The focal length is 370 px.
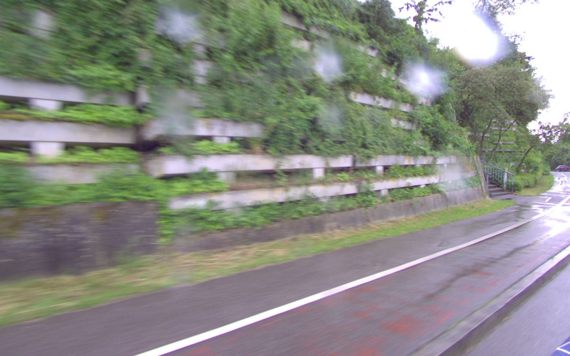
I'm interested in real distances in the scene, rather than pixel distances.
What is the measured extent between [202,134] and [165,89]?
2.95ft

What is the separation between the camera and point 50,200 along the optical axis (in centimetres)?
437

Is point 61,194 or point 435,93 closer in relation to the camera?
point 61,194

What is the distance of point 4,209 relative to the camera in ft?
13.1

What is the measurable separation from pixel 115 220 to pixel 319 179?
430 cm

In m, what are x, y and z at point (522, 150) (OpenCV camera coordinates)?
(19.33, -2.17, 31.16)

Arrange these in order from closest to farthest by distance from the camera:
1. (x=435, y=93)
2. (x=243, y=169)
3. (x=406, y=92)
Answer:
1. (x=243, y=169)
2. (x=406, y=92)
3. (x=435, y=93)

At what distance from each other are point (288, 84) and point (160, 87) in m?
3.16

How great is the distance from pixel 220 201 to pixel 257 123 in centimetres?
169

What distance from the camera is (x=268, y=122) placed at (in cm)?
673

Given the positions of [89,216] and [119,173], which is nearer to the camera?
[89,216]

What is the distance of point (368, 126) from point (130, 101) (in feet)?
19.1

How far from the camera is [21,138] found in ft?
15.9

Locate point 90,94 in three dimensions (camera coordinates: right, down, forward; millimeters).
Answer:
(-2930, -1211, 5475)

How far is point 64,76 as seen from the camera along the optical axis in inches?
205

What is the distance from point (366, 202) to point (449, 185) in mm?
5237

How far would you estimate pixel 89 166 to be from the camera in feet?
17.2

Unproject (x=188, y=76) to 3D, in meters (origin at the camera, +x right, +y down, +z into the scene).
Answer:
(-1.66, -1.69, 6.31)

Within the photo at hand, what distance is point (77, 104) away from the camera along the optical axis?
18.1 ft

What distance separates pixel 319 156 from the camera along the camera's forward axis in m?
7.85

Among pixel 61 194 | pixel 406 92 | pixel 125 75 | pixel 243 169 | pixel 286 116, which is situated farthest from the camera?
pixel 406 92

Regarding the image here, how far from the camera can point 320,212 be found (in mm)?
7488

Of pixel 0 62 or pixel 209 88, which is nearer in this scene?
pixel 0 62
